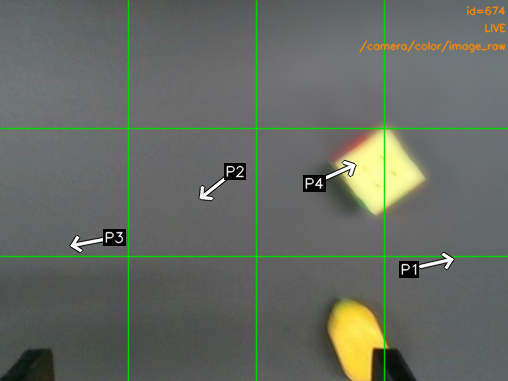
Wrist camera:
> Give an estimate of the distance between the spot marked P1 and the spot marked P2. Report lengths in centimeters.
25.5 centimetres
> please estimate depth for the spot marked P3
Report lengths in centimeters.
53.2 centimetres
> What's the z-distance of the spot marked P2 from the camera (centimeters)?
52.9 centimetres
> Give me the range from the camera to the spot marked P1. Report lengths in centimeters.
54.0 centimetres
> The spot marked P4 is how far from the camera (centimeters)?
47.2 centimetres
